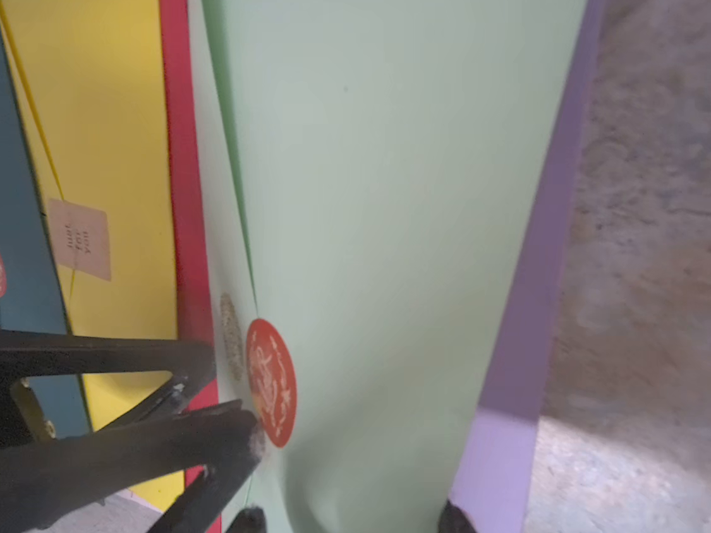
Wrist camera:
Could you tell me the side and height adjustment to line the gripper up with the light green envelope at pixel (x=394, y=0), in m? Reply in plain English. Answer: Centering the claw on the light green envelope at pixel (x=394, y=0) means moving it 0.009 meters to the right and 0.098 meters up.
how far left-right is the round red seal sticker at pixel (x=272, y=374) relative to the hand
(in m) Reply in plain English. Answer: The side-to-side move that centers the gripper on the round red seal sticker at pixel (x=272, y=374) is 0.024 meters to the left.
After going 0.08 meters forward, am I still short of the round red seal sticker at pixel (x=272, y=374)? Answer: No.
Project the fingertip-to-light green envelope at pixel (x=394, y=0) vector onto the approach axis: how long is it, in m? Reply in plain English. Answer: The fingertips would draw even with the light green envelope at pixel (x=394, y=0) after a forward move of 0.044 meters.
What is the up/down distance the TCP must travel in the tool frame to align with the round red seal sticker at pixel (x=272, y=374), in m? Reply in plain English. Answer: Relative to where the jaws point in the wrist view, the round red seal sticker at pixel (x=272, y=374) is 0.003 meters up.
